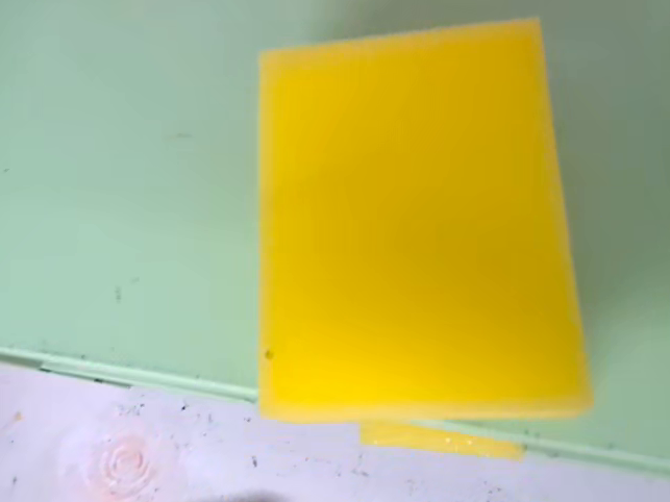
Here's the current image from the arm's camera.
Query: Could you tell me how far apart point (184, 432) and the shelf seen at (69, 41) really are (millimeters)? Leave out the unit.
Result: 303
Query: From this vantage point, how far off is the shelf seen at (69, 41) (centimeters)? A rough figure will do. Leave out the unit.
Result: 22
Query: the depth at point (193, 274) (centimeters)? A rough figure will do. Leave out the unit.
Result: 20
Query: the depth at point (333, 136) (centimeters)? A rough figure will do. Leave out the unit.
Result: 17
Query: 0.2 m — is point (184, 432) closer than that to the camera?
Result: no
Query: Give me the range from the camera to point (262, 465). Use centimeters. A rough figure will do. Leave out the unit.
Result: 46
